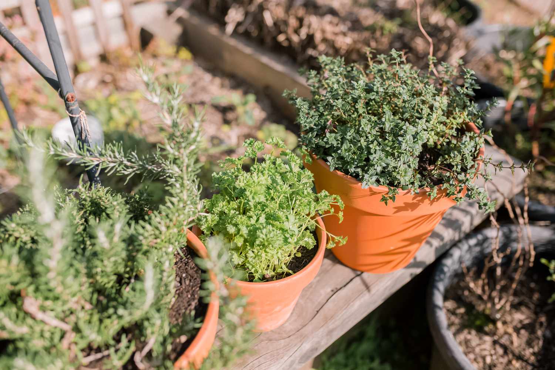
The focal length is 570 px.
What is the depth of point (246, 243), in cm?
70.4
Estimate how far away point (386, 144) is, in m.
0.716
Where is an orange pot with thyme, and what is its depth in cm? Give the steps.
Position in the image: (390, 153)
Endpoints: (387, 56), (395, 269)
Apparent size = sqrt((395 - 387)^2 + (269 - 56)^2) = 213 px
Real size ≈ 28.2 cm
Depth = focal length * real size / apparent size = 570 * 28.2 / 213 = 75.5 cm
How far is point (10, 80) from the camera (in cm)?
141.8
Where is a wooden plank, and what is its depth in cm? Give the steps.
Position in the image: (242, 59)
Endpoints: (170, 8), (307, 96)
Apparent size = sqrt((307 - 170)^2 + (96 - 8)^2) = 163 px
Real size ≈ 44.0 cm
Depth = focal length * real size / apparent size = 570 * 44.0 / 163 = 153.9 cm
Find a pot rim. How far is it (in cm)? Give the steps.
Position in the image: (383, 187)
Endpoints: (313, 160), (483, 152)
Apparent size = sqrt((483 - 313)^2 + (160 - 152)^2) = 170 px
Real size ≈ 22.1 cm
Depth = focal length * real size / apparent size = 570 * 22.1 / 170 = 74.1 cm
